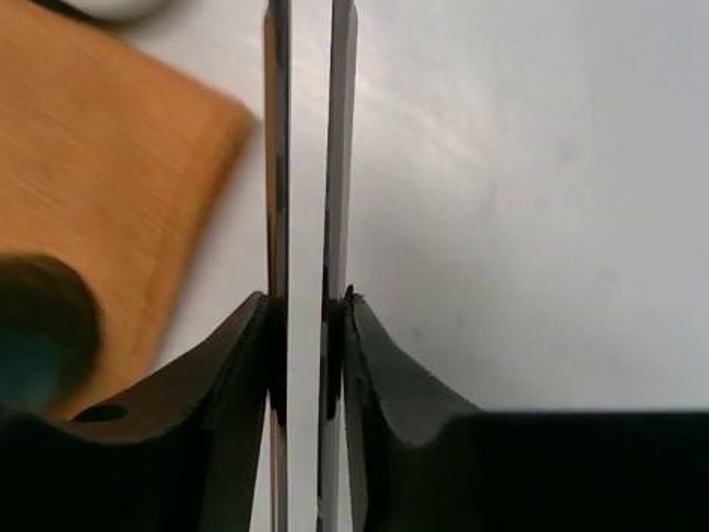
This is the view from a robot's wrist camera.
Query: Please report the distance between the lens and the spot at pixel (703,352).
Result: 27.9 cm
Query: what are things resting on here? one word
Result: Table
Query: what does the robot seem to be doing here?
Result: Hovering with nothing clearly grasped
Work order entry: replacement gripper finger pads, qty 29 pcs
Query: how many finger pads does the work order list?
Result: The work order lists 29 pcs of finger pads.
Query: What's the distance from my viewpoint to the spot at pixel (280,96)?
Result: 28.2 cm
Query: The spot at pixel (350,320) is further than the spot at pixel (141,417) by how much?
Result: 5.3 cm
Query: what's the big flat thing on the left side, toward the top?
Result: Orange-brown slab, possibly a board
